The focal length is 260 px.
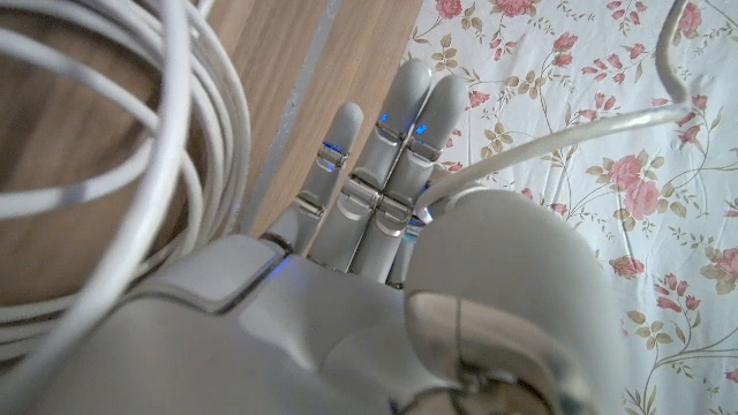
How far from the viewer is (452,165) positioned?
0.473 meters

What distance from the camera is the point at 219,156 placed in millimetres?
136

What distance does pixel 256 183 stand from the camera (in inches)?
8.15

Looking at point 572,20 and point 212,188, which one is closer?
point 212,188

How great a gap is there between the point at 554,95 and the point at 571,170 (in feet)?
0.421

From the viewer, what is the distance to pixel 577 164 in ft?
1.460

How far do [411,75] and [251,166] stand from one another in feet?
0.467

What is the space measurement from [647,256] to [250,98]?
1.977ft

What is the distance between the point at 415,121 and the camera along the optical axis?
0.355ft

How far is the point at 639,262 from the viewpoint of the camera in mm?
422

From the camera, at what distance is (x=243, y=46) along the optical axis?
0.152m

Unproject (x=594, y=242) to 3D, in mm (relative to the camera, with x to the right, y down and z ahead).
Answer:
(374, 41, 433)

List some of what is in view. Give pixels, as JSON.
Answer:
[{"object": "strand", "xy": [542, 144]}]

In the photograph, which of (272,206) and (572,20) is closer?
(272,206)

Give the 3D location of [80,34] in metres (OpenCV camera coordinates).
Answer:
(-0.101, -0.058, 0.088)

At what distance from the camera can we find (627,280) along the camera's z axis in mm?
423

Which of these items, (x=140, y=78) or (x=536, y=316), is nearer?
(x=536, y=316)

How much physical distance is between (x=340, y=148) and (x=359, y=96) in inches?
10.18
